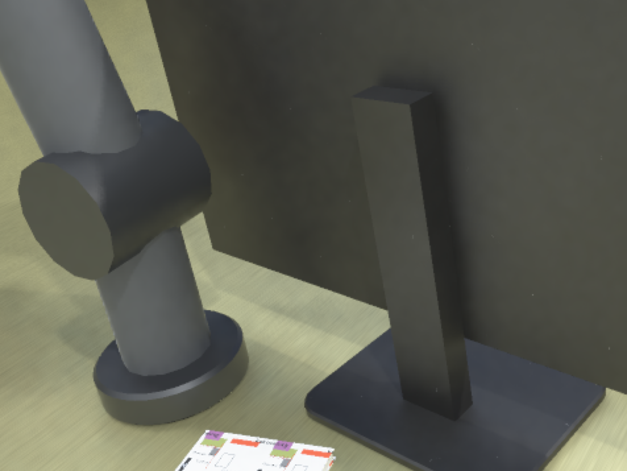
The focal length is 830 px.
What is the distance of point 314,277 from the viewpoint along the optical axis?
773 millimetres

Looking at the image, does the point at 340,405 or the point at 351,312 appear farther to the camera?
the point at 351,312

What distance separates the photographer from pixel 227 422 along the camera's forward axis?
2.444 feet

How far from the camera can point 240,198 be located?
31.62 inches

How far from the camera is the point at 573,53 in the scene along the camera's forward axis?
47.5 centimetres

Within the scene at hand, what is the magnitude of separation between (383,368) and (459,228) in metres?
0.195

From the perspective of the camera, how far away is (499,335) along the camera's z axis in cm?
62.7

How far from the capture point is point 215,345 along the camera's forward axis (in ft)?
2.608

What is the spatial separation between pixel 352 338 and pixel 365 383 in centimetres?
8.9

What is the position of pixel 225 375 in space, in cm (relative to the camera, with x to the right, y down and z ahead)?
(-7.9, 12.6, 76.9)

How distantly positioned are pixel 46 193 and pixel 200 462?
25.0cm

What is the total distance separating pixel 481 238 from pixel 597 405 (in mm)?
185

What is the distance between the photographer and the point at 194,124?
2.637 feet

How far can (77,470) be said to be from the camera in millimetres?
729

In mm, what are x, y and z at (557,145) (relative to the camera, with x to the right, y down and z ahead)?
(153, -56, 512)
